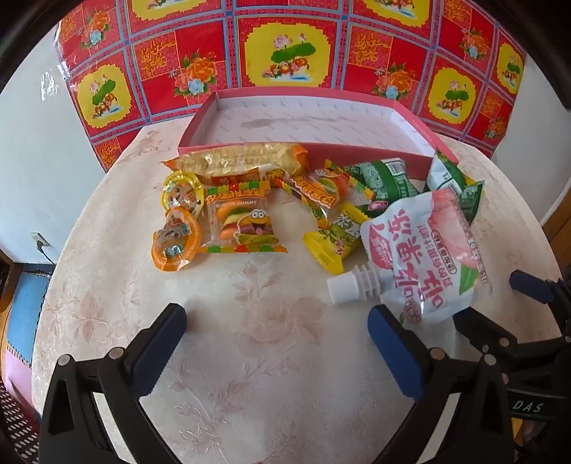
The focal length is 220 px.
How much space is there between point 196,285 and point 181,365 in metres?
0.048

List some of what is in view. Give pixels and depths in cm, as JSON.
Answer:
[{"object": "long orange wafer pack", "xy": [246, 161], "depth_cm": 13.4}, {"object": "burger gummy pack", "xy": [243, 225], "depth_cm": 12.0}, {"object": "shallow pink box", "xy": [200, 123], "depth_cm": 20.5}, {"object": "pink spouted jelly pouch", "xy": [425, 250], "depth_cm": 9.8}]

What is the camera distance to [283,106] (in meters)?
0.271

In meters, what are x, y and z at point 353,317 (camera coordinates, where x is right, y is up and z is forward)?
(0.043, -0.041, 0.111)

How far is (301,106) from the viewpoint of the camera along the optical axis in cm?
27.2

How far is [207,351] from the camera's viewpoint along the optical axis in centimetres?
10.0

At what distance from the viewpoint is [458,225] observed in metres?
0.092

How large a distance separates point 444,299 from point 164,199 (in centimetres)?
19.1

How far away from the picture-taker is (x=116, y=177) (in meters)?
0.183

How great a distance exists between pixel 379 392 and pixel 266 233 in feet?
0.353

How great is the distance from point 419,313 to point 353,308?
0.038 meters

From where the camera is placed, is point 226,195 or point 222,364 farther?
point 226,195

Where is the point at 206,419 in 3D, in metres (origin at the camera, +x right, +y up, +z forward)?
(-0.035, -0.087, 0.078)

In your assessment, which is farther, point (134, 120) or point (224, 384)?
point (134, 120)

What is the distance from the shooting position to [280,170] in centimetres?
13.8

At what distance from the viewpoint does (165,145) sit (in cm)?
21.8

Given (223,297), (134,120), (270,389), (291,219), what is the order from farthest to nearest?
(134,120)
(291,219)
(223,297)
(270,389)

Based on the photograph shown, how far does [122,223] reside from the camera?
147 millimetres
